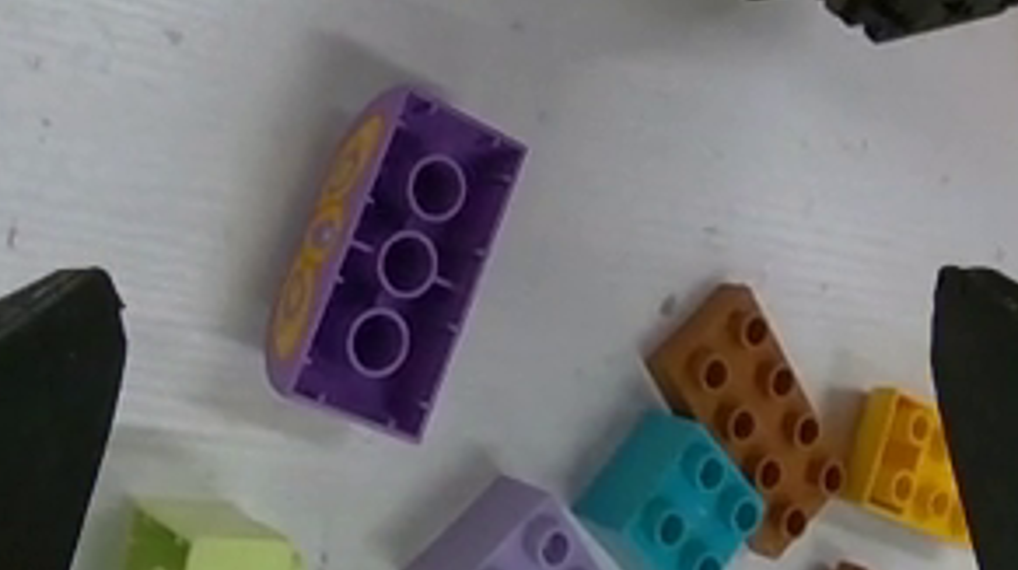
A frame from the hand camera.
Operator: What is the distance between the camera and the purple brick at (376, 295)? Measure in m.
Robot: Looks like 0.27 m.
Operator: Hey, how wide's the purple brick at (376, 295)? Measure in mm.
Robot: I'd estimate 35 mm.
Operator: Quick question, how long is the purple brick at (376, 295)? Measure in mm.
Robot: I make the purple brick at (376, 295) about 63 mm.
